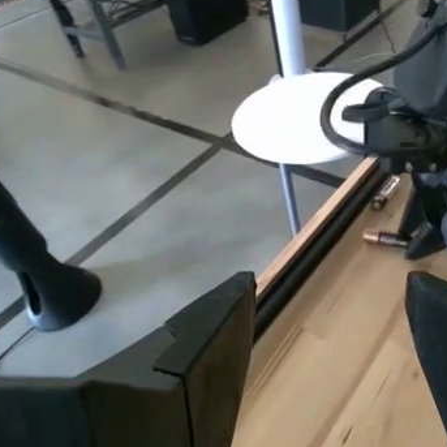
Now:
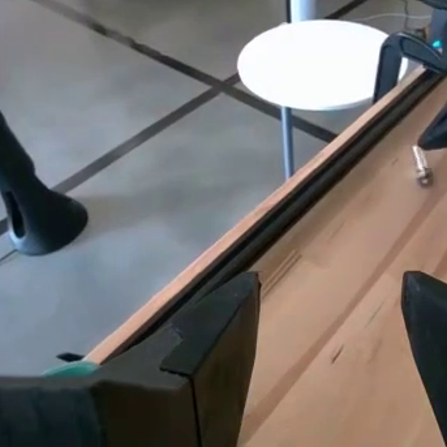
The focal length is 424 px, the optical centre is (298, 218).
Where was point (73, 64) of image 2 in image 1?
[79, 138]
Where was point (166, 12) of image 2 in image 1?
[163, 78]
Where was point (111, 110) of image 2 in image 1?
[118, 178]
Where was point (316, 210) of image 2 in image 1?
[313, 279]
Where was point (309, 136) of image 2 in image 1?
[311, 181]
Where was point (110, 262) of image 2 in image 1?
[126, 330]
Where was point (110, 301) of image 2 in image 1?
hidden
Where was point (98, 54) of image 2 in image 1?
[102, 125]
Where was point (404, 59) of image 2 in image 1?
hidden
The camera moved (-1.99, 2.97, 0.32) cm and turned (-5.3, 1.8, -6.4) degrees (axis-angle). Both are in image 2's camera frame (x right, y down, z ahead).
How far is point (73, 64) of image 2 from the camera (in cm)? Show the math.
In image 1: (79, 138)
Lens distortion: small
With the camera's turn undone = (79, 138) rotated by (5.3, -1.8, 6.4) degrees = (69, 69)
Disparity in y = 69 - 64 = 5 px, too small to triangulate
Estimated depth ≈ 240.8 cm
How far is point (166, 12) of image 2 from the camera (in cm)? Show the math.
In image 1: (163, 78)
Lens distortion: small
With the camera's turn undone = (163, 78) rotated by (5.3, -1.8, 6.4) degrees = (162, 15)
Disparity in x = 162 - 166 = -4 px, too small to triangulate
Estimated depth ≈ 282.9 cm
